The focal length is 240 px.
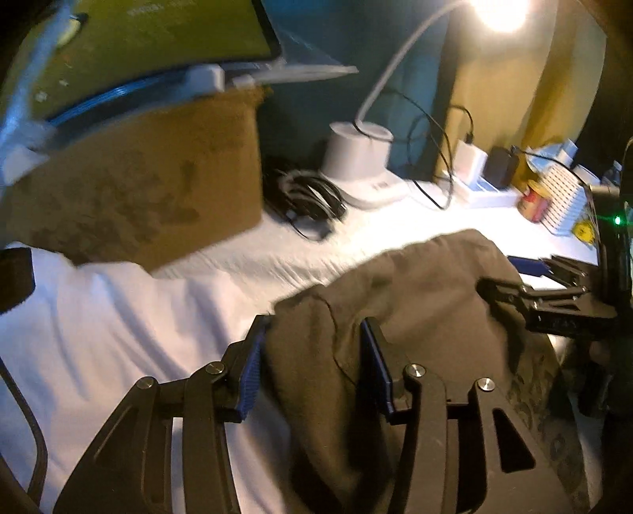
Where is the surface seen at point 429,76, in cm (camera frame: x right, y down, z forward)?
(14.4, -23.2, 21.3)

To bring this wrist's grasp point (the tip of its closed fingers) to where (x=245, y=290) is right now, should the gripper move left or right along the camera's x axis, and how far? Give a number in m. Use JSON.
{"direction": "left", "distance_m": 0.049}

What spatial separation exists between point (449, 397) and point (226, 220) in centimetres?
19.0

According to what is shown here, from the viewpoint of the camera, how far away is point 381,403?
0.07 meters

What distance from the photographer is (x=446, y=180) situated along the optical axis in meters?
0.31

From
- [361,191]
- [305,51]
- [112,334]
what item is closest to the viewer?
[112,334]

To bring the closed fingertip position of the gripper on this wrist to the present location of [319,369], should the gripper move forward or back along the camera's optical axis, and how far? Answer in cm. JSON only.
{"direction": "back", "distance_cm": 3.4}

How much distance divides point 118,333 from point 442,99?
404mm

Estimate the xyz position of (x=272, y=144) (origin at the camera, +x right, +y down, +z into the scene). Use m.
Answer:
(-0.050, -0.141, 0.269)

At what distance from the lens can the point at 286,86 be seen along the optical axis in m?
0.21

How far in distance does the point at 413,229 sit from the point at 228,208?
0.18 metres

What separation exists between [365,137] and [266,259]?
174mm

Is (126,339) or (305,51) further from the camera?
(305,51)

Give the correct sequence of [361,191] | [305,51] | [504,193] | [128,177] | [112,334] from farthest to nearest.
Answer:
[504,193], [361,191], [305,51], [128,177], [112,334]

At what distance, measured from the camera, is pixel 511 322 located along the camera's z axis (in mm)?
147

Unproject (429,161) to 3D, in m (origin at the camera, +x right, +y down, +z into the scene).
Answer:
(0.172, -0.149, 0.316)

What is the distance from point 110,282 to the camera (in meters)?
0.10

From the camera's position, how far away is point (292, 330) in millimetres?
109

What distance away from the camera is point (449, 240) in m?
0.19

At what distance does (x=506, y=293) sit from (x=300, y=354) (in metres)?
0.16

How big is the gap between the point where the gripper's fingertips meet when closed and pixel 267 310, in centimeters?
4.3

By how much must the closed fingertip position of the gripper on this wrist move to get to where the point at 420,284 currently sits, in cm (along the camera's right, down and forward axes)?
(7.7, -1.8, 3.3)

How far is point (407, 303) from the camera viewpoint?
0.501ft

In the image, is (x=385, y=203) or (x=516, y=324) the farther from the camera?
(x=385, y=203)

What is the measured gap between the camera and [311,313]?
115mm

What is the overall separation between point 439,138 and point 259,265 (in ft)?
1.00

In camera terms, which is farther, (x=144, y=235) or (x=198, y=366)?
(x=144, y=235)
